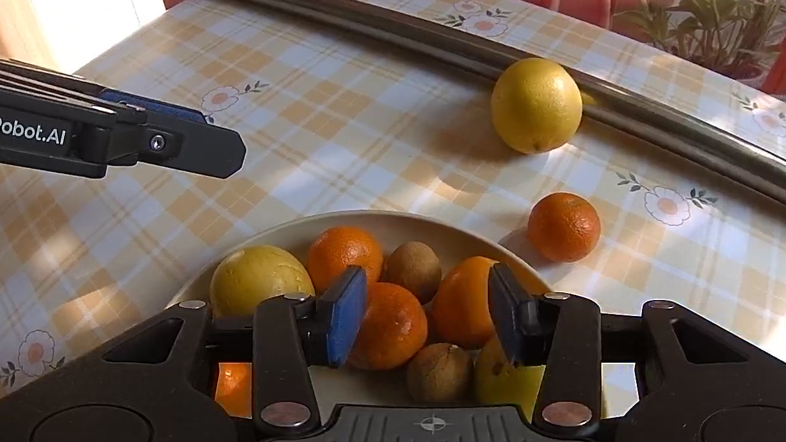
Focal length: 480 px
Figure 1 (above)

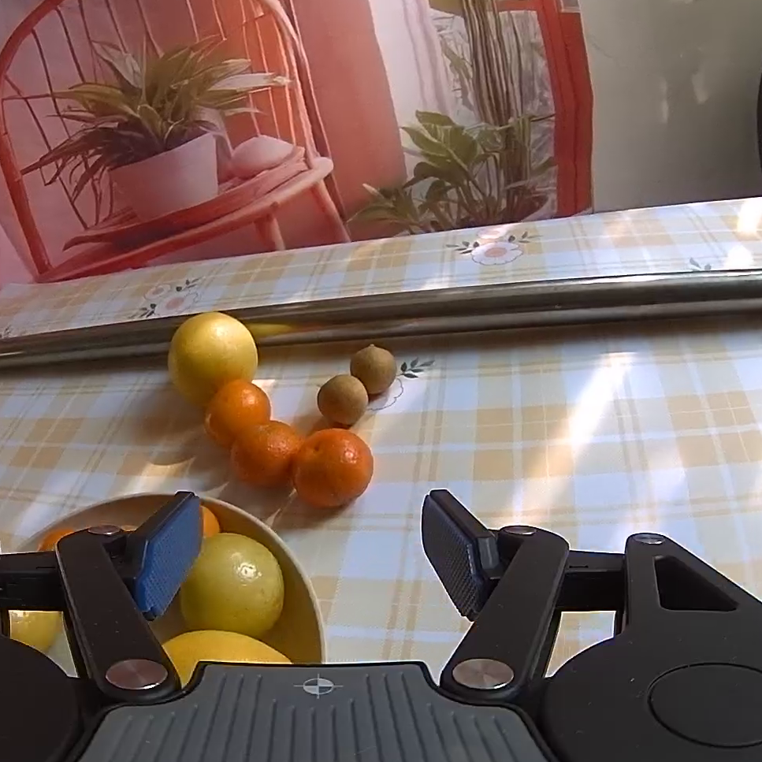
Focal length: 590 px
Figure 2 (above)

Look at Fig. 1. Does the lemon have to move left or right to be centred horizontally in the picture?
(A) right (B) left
B
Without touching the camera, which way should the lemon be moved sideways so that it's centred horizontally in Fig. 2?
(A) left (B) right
B
